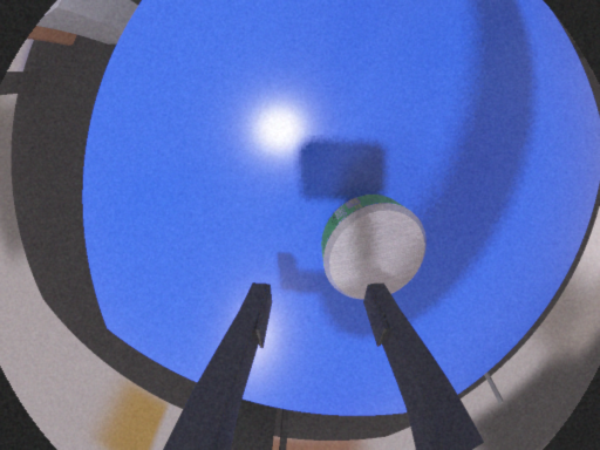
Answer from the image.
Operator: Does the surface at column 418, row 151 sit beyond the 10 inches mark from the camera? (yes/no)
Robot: No
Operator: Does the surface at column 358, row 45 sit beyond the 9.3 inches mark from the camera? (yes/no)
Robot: No
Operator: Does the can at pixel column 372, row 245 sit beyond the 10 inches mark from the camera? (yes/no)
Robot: No
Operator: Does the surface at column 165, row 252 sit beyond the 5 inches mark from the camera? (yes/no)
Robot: Yes
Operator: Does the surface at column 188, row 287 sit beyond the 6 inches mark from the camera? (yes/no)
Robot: Yes
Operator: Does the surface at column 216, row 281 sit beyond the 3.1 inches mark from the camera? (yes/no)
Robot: Yes
